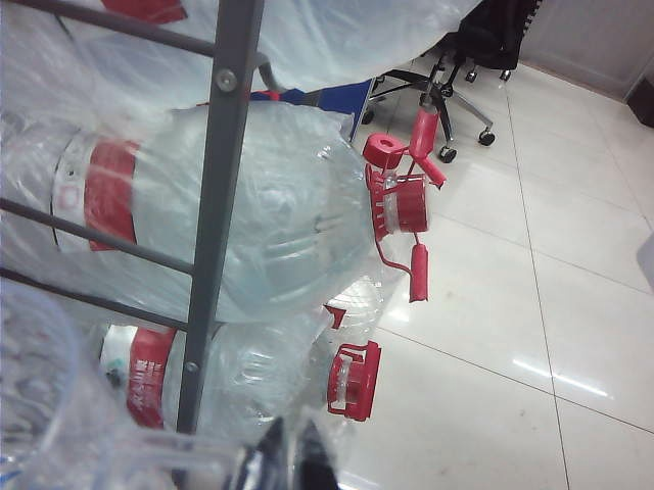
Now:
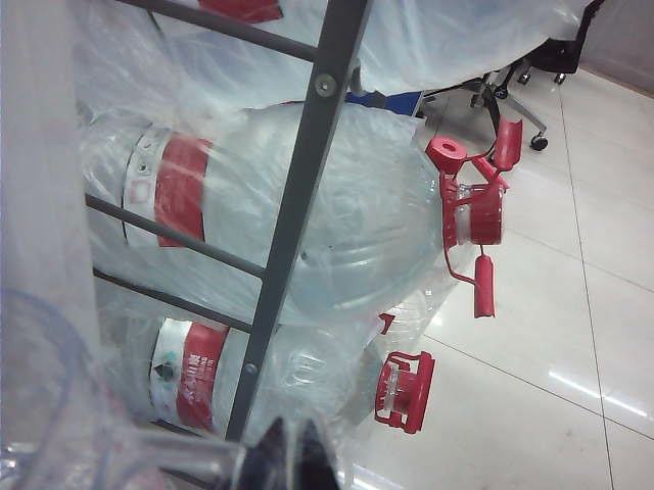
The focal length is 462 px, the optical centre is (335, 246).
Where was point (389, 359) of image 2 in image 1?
[340, 352]
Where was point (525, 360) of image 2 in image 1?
[479, 346]
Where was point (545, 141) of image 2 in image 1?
[492, 136]
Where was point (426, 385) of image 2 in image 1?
[374, 373]
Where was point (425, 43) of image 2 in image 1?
[327, 39]
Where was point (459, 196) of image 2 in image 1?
[385, 187]
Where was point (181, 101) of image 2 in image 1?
[98, 103]
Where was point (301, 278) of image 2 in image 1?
[235, 273]
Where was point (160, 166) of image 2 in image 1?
[88, 171]
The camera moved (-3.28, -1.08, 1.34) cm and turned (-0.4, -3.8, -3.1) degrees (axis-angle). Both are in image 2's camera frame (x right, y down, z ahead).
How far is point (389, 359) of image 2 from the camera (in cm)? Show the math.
In image 1: (340, 352)
Lens distortion: small
Without the rotation = (340, 352) rotated by (0.4, 3.8, 3.1) degrees = (365, 350)
Disparity in x = 365 - 389 = -24 px
Pixels from centre = 365 - 335 = 30 px
Depth = (focal length · move right - pixels from centre · move ahead) / disparity = (462 · (-3.28) - 30 · 1.34) / (-24) = (-1515.36 - 40.2) / (-24) = -1555.56 / (-24) = 64.8 cm
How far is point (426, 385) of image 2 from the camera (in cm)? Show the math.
In image 1: (374, 373)
Lens distortion: small
Without the rotation = (374, 373) rotated by (0.4, 3.8, 3.1) degrees = (398, 373)
Disparity in x = 398 - 426 = -28 px
Pixels from centre = 398 - 335 = 63 px
Depth = (focal length · move right - pixels from centre · move ahead) / disparity = (462 · (-3.28) - 63 · 1.34) / (-28) = (-1515.36 - 84.42) / (-28) = -1599.78 / (-28) = 57.1 cm
